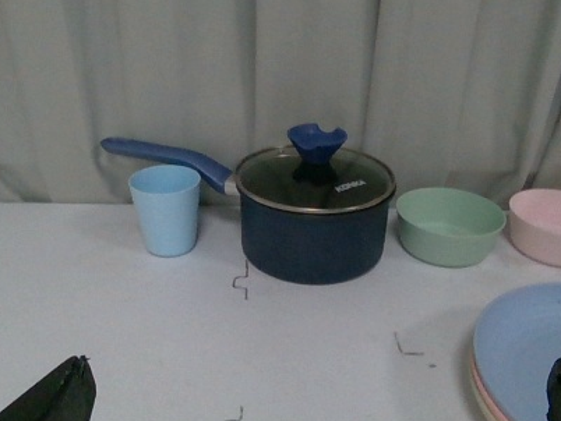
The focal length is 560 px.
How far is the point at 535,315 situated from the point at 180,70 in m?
0.430

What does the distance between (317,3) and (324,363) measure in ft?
1.162

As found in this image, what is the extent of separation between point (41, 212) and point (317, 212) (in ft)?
1.270

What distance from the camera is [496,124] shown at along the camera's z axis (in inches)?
26.22

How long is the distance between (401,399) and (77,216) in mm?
460

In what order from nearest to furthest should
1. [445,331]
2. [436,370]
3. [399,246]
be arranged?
[436,370]
[445,331]
[399,246]

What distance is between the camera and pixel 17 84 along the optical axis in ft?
2.026

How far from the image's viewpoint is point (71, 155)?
0.667 metres

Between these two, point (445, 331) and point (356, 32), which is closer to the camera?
point (445, 331)

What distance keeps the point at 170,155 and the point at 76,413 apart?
22.11 inches

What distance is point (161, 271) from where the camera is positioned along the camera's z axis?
591 millimetres

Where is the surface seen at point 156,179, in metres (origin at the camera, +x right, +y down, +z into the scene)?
(-0.138, -0.035, 0.622)

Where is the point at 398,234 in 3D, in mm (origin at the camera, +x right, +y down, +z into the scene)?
(140, 30, 671)

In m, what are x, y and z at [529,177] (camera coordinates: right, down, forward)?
(0.306, -0.039, 0.699)

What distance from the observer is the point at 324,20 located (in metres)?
0.584

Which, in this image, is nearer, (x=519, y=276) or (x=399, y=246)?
(x=519, y=276)

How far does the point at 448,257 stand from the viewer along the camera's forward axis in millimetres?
602

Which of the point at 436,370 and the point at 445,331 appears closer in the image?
the point at 436,370

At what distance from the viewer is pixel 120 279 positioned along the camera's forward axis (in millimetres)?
576

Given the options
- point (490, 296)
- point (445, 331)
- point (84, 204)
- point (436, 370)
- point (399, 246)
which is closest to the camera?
point (436, 370)

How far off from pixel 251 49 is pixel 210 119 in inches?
3.63

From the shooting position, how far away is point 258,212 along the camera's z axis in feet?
1.809

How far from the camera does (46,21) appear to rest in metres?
0.574
